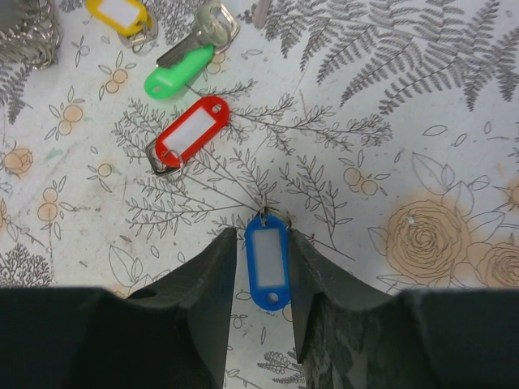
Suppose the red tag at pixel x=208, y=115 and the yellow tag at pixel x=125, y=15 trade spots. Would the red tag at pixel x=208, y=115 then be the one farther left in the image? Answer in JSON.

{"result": "yes"}

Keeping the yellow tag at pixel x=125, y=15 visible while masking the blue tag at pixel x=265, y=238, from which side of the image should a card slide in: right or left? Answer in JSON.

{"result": "right"}

